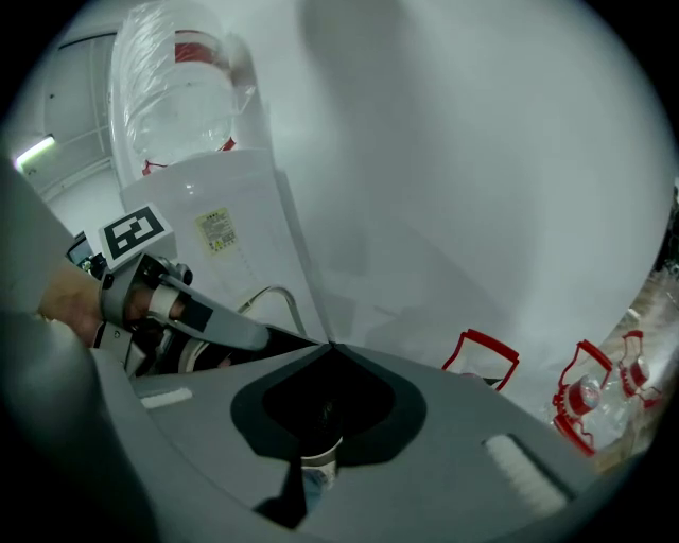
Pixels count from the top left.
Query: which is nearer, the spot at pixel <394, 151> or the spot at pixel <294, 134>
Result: The spot at pixel <394, 151>
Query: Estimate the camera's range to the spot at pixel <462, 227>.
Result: 9.0 inches
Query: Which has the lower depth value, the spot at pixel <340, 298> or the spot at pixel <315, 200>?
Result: The spot at pixel <315, 200>
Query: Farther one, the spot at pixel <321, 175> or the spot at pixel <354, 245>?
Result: The spot at pixel <354, 245>
